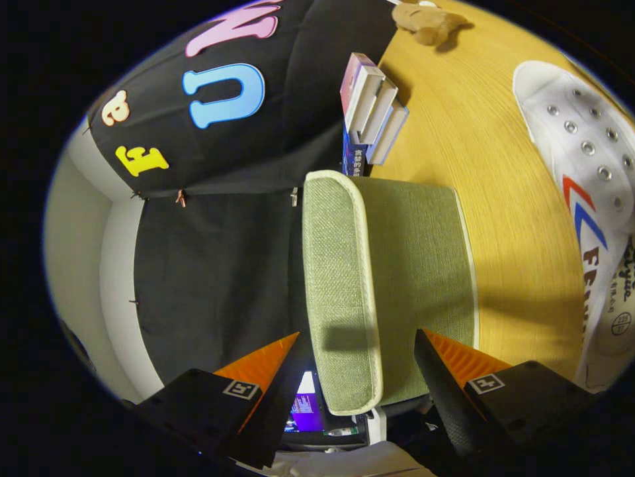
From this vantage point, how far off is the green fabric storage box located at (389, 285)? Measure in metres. 0.189 m
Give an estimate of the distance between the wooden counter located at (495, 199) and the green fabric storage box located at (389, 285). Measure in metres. 0.150 m
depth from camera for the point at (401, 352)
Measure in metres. 0.173 m
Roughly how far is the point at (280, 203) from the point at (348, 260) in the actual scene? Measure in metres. 1.017 m
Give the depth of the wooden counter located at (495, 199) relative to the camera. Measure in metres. 0.160 m
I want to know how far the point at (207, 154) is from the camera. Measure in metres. 0.911 m
